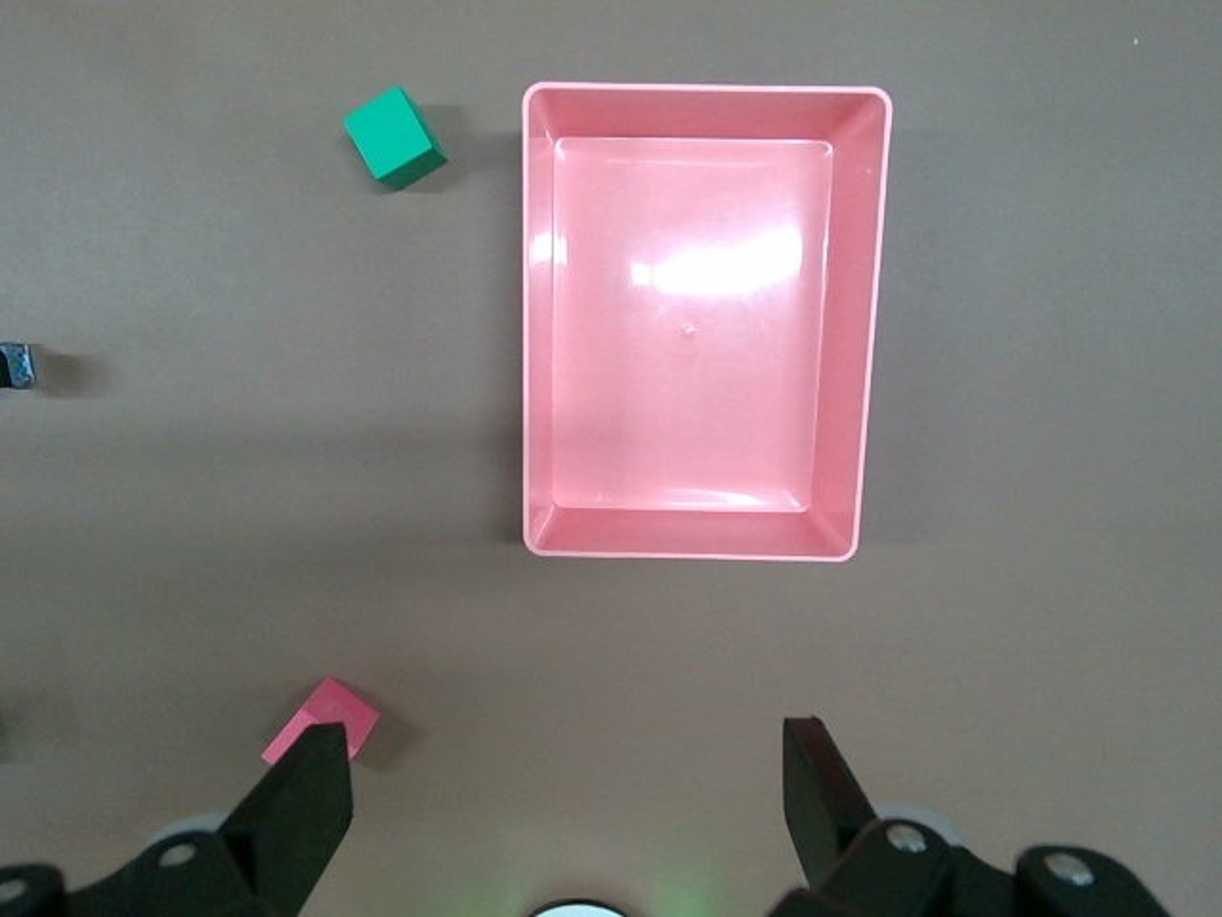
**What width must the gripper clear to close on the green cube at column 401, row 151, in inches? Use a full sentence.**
The real width of the green cube at column 401, row 151 is roughly 2.0 in.

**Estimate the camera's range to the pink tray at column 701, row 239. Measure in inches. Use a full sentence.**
The range from the camera to the pink tray at column 701, row 239 is 23.1 in.

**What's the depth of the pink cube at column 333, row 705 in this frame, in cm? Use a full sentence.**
In this image, the depth of the pink cube at column 333, row 705 is roughly 64.4 cm.

